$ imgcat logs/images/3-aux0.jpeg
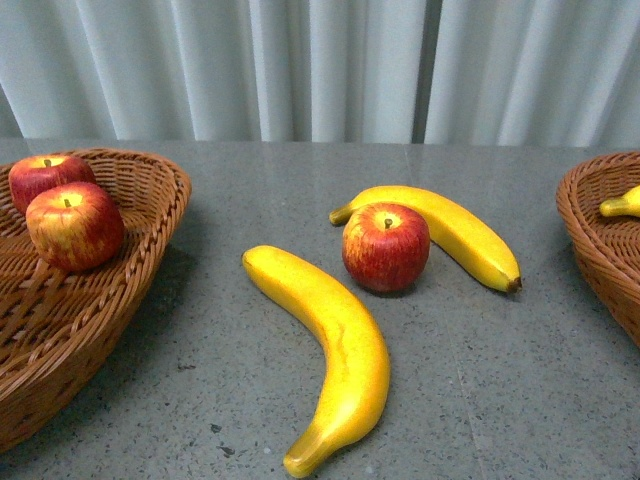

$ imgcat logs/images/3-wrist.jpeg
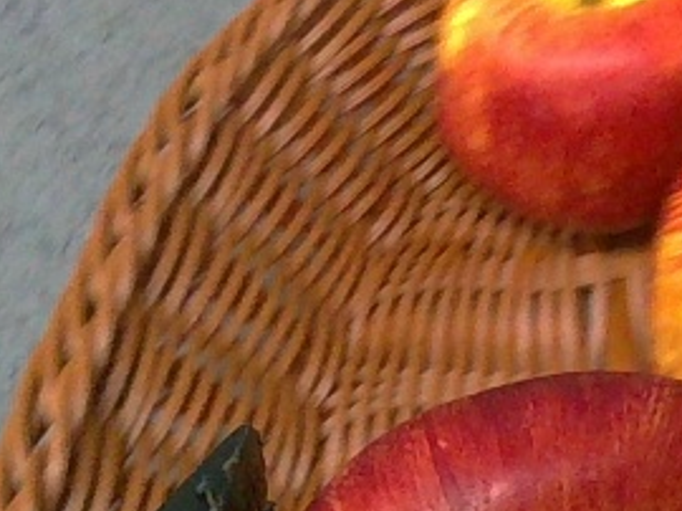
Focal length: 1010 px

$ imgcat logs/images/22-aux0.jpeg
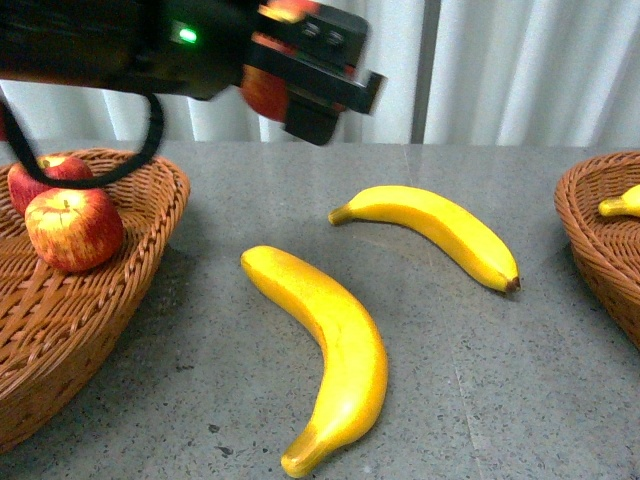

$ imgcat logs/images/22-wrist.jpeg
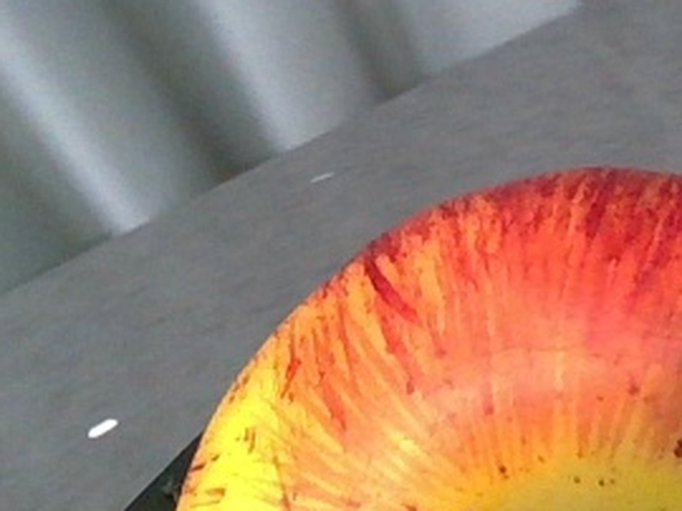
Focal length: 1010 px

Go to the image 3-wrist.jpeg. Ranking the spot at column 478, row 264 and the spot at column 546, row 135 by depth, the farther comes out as the spot at column 478, row 264.
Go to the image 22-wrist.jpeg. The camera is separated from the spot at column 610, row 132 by 15 in.
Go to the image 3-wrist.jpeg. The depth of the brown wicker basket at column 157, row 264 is 8 in.
